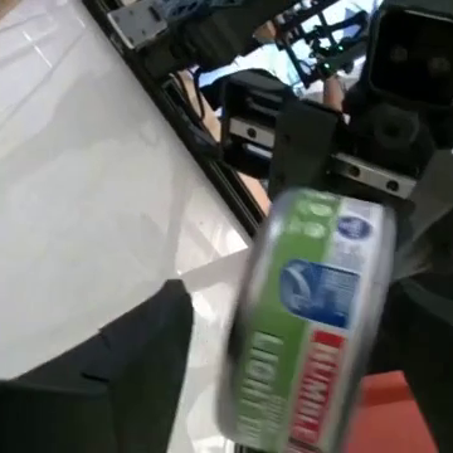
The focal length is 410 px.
Prompt: How much do the fingers need to go left or right to get in line with the blurred can seen at (311, 313), in mm?
Response: 4 mm to the right

